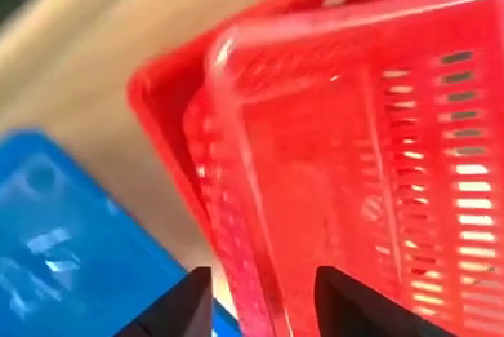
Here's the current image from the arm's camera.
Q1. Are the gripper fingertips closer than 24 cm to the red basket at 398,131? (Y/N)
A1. Y

